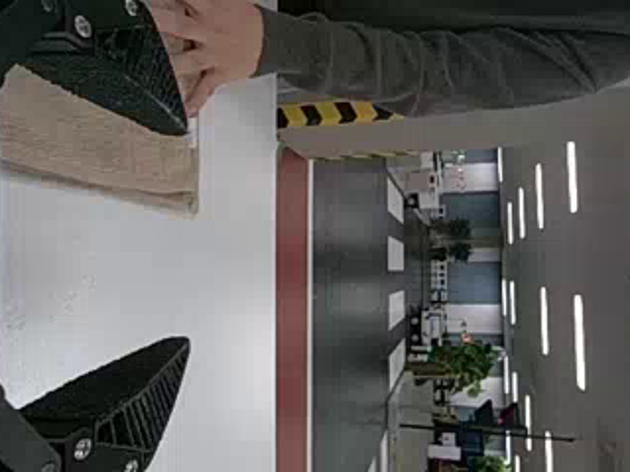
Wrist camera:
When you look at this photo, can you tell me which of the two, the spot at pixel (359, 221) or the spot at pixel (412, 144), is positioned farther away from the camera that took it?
spot at pixel (359, 221)

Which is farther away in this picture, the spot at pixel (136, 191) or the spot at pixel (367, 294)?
spot at pixel (367, 294)

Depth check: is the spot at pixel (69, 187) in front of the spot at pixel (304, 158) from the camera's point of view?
Yes.

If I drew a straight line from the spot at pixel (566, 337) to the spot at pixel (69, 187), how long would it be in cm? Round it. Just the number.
764

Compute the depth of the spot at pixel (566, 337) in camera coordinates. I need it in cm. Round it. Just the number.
646

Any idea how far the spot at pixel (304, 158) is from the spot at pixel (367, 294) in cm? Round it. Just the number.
241

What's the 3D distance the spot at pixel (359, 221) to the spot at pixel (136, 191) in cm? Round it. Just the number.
446

